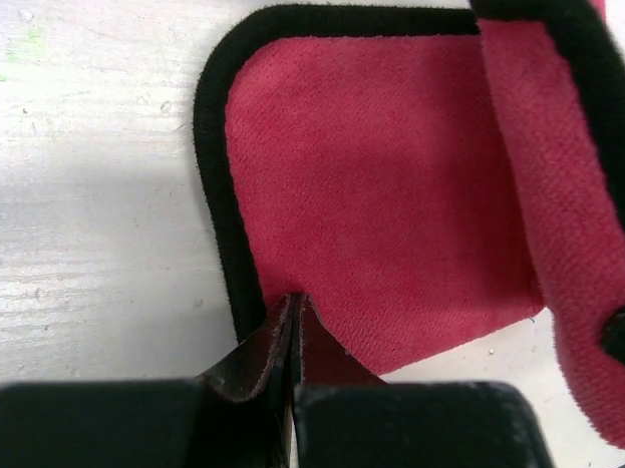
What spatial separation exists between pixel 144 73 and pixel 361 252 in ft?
0.311

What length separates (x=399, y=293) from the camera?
0.508 ft

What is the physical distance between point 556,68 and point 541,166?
0.024 m

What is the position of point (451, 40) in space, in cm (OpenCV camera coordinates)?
(5.3, -7.4, 14.8)

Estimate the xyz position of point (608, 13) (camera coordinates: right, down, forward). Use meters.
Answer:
(0.151, -0.112, 0.195)

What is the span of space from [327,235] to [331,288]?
20 mm

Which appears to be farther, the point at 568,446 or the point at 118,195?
the point at 568,446

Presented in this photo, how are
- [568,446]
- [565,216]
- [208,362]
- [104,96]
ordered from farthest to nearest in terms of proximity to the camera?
1. [568,446]
2. [208,362]
3. [104,96]
4. [565,216]

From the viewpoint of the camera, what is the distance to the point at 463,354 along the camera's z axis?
0.192m

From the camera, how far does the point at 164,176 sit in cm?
12.9

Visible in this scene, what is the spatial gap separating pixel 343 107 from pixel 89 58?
81mm

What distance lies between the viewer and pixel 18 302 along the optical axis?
119 mm

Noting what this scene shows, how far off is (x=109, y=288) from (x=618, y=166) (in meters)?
0.145

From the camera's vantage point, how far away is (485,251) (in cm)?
16.6

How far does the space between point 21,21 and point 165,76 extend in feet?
0.126

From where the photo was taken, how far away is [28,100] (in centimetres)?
11.3

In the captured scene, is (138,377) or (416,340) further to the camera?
(416,340)

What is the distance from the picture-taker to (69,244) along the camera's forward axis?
12.2cm

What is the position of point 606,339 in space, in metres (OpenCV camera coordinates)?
(0.070, 0.025, 0.091)

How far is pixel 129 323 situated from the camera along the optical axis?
13.2cm

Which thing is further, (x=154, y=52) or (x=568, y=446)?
(x=568, y=446)

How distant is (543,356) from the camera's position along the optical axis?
217 millimetres

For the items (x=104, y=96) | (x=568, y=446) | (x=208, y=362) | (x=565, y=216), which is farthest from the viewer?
(x=568, y=446)
